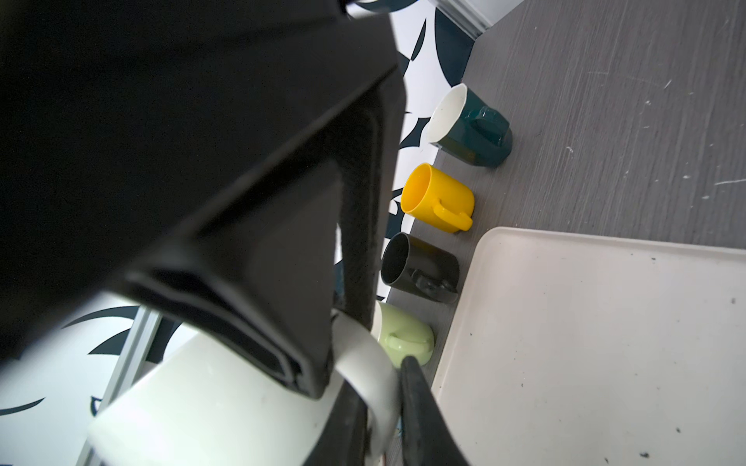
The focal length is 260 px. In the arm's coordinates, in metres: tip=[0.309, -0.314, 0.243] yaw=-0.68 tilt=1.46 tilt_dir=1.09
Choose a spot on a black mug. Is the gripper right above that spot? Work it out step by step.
Black mug: pixel (418, 267)
Spot straight below the gripper: (678, 450)
Offset right in the image ≈ -0.129 m
Offset up in the image ≈ 0.207 m
Image right, in the arm's axes = (cos(yaw), sin(yaw)) = (cos(-0.68), sin(-0.68)) = (0.778, -0.629)
Image up, in the arm's axes = (-sin(yaw), cos(yaw)) = (0.629, 0.778)
Move = offset right * image right + offset up * image up = -0.129 * (0.778, -0.629) + 0.207 * (0.629, 0.778) = (0.030, 0.242) m
Goal = tip + move = (0.309, -0.314) + (0.030, 0.242) = (0.339, -0.072) m
Distance to move = sqrt(0.030^2 + 0.242^2) = 0.244 m
Lined up (within 0.02 m)? 0.244 >= 0.02, so no
